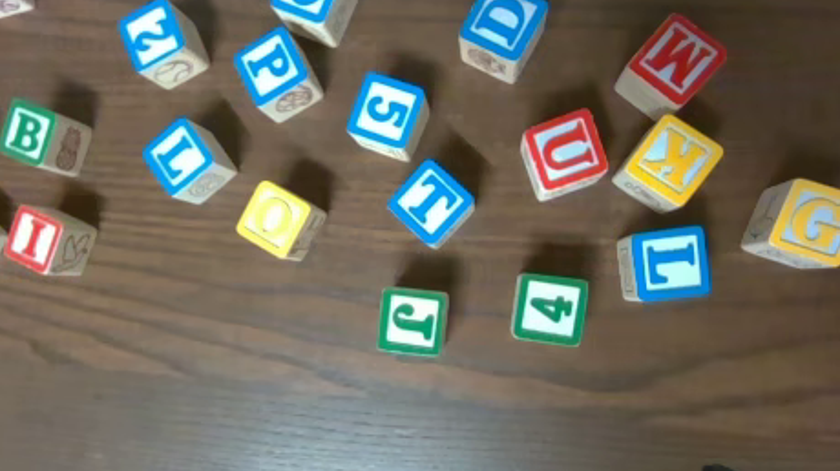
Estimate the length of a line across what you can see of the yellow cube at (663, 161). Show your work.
True size ≈ 3.1 cm
Endpoints: (640, 145), (697, 187)
Size in the image = √((697 − 640)² + (187 − 145)²) = 71 px
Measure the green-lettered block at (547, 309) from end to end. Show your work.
True size ≈ 3.1 cm
Endpoints: (516, 305), (584, 314)
Size in the image = √((584 − 516)² + (314 − 305)²) = 69 px
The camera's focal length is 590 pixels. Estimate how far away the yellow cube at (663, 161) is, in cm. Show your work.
Depth = focal length × true size ÷ size in the image = 590 × 3.1 ÷ 71 = 25.8 cm
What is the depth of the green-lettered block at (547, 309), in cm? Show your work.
Depth = focal length × true size ÷ size in the image = 590 × 3.1 ÷ 69 = 26.5 cm
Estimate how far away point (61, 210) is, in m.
0.348
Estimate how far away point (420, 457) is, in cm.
31.4
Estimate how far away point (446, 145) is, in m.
0.304
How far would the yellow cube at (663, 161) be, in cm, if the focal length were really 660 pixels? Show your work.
Depth = focal length × true size ÷ size in the image = 660 × 3.1 ÷ 71 = 28.8 cm
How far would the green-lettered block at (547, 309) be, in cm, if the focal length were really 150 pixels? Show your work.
Depth = focal length × true size ÷ size in the image = 150 × 3.1 ÷ 69 = 6.7 cm
